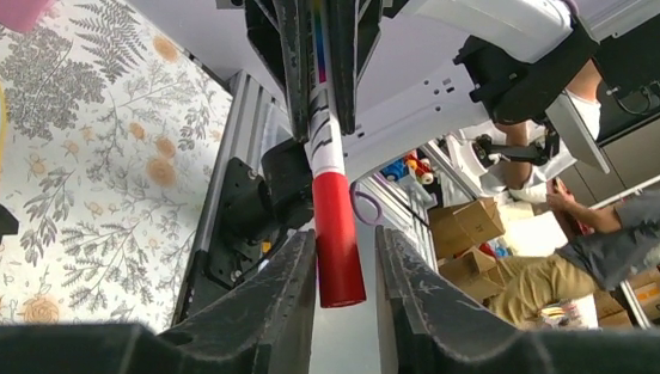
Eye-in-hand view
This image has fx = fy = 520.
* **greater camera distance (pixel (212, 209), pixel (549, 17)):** Pixel (212, 209)
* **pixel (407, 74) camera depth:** 89.3 cm
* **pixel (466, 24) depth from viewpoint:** 39.4 cm
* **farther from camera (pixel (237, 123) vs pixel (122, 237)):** Pixel (237, 123)
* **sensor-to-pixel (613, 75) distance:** 91.9 cm
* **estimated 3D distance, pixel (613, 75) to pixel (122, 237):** 87.3 cm
